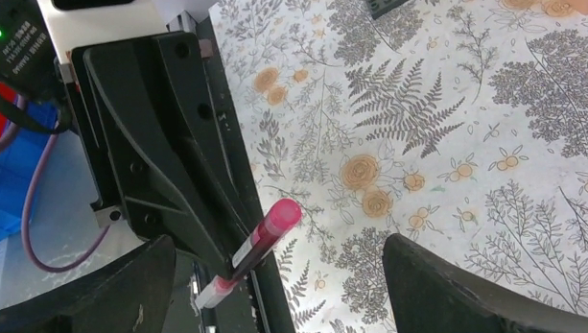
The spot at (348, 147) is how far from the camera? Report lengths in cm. 43.9 cm
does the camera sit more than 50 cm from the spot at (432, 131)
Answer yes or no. no
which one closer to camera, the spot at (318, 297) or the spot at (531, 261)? the spot at (531, 261)
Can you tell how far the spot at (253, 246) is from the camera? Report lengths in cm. 15.3 cm
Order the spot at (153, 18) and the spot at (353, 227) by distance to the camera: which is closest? the spot at (153, 18)
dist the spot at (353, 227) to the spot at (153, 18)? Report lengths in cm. 25.5 cm
